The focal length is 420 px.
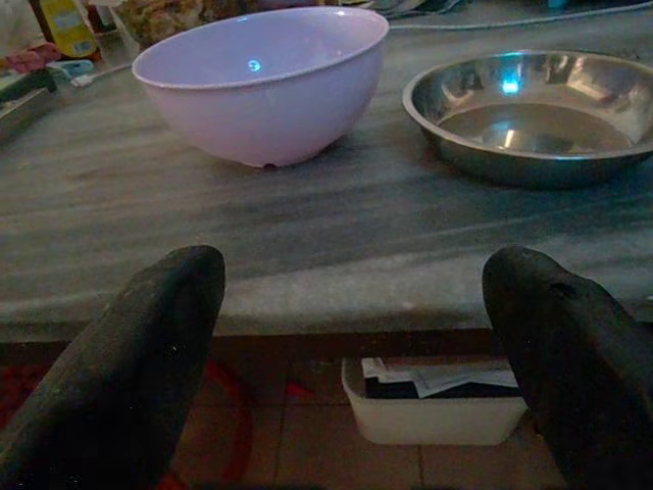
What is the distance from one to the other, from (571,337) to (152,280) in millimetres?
73

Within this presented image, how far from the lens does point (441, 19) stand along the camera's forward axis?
1.402ft

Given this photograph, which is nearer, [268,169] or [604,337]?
[604,337]

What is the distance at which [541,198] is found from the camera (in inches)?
7.81

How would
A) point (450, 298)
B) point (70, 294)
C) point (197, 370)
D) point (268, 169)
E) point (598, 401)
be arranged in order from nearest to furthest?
point (598, 401) → point (197, 370) → point (450, 298) → point (70, 294) → point (268, 169)

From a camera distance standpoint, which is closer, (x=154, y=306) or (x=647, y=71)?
(x=154, y=306)

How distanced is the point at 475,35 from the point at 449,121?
20.3cm

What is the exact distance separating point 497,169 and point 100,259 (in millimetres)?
200

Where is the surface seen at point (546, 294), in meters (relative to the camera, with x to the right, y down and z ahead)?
(0.040, 0.008, 0.075)

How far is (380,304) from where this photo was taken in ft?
0.544

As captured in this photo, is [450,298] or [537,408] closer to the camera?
[537,408]

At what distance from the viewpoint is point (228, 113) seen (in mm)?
197

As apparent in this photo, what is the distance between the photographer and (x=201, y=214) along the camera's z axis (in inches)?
8.86

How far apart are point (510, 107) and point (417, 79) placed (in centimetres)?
6.1

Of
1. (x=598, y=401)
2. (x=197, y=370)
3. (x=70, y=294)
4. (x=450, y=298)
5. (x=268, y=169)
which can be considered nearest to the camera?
(x=598, y=401)

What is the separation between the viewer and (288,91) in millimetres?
190

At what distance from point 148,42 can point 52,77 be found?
120 millimetres

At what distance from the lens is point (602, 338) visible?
0.063m

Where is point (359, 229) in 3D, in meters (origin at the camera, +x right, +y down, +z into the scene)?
(0.015, -0.010, 0.198)

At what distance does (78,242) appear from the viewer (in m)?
0.221

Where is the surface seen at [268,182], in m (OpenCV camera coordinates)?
(-0.035, -0.040, 0.238)

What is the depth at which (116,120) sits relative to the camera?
0.341 metres

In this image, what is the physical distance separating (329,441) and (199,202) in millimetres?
720
